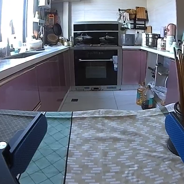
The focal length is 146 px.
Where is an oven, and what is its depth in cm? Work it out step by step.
Position in the image: (96, 67)
Endpoints: (71, 68), (121, 68)
Size in the image = 121 - 71 = 50 px
True size ≈ 87.9 cm
Depth = focal length · true size / size in the image = 146 · 87.9 / 50 = 256.7 cm
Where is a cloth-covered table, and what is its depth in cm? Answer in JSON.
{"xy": [116, 167], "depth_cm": 22.5}
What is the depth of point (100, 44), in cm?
253.5
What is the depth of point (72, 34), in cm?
276.2
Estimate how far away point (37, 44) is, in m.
1.958
